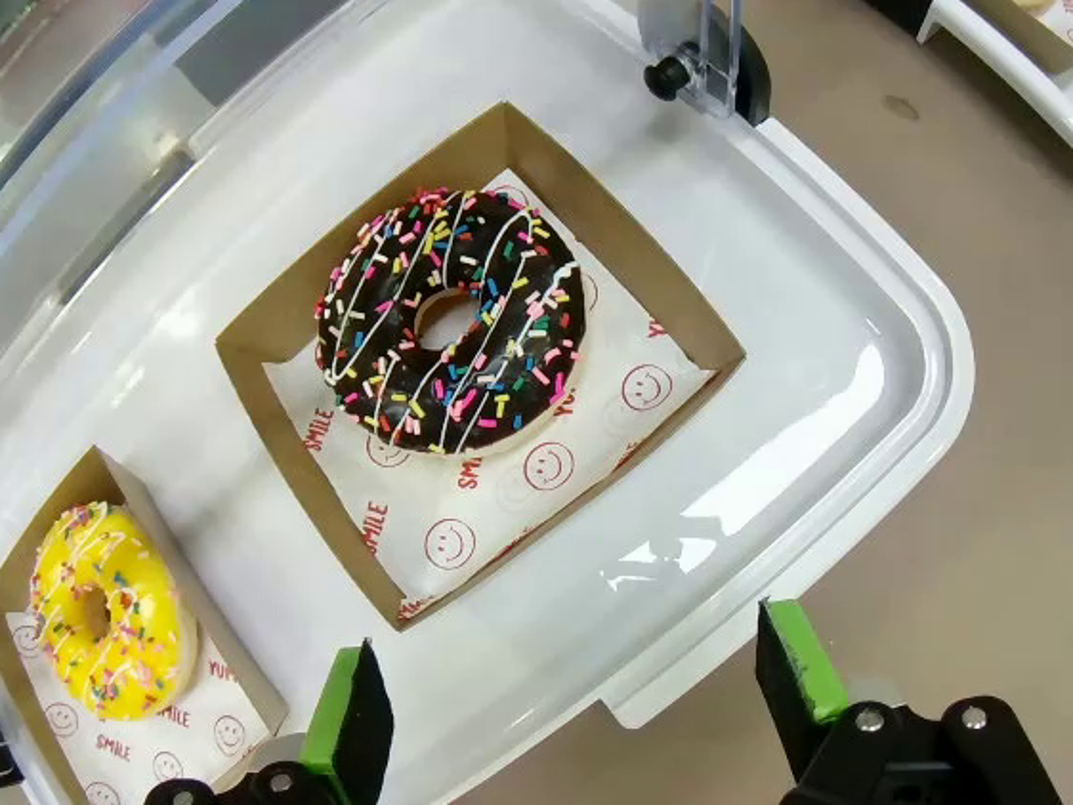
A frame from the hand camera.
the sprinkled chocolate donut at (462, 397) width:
8.9 cm
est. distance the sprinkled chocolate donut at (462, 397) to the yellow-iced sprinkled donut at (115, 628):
16.9 cm
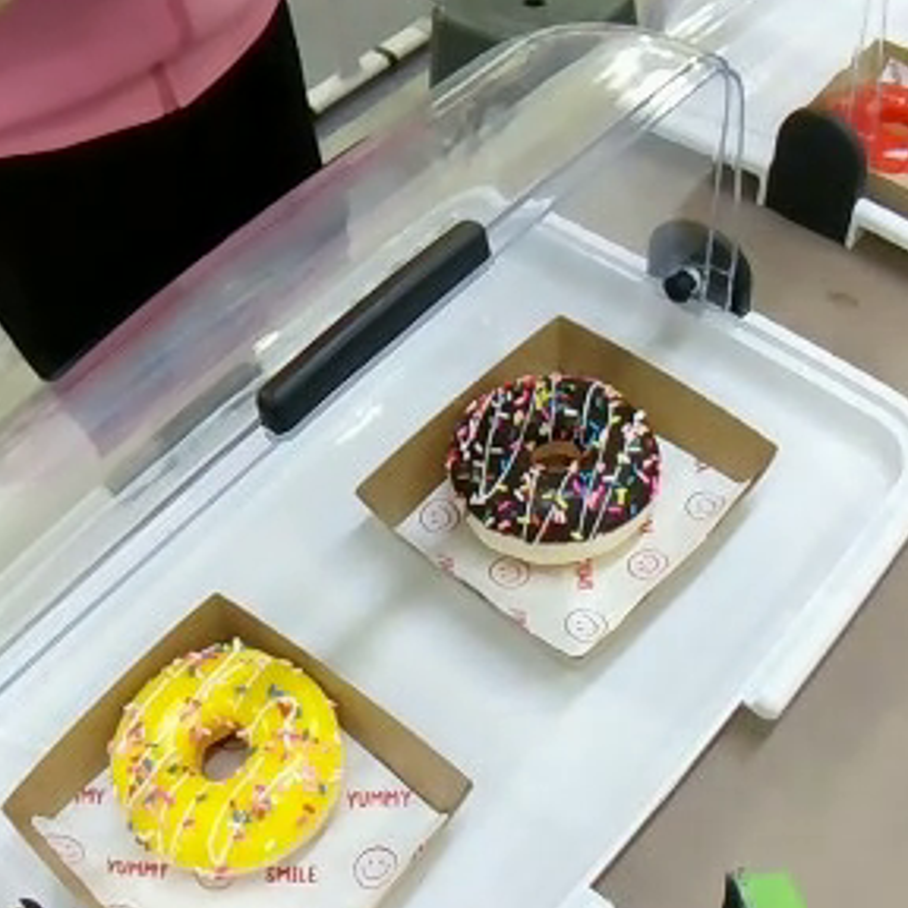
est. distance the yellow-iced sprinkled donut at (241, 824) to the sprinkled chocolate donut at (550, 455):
20.3 cm
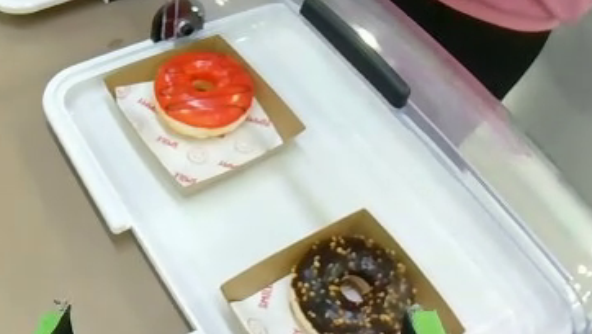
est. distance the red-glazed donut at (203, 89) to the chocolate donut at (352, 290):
22.4 cm
